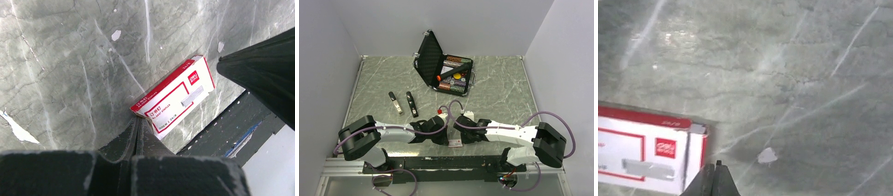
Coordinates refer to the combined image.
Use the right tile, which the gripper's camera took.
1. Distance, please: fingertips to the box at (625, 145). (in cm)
4.6
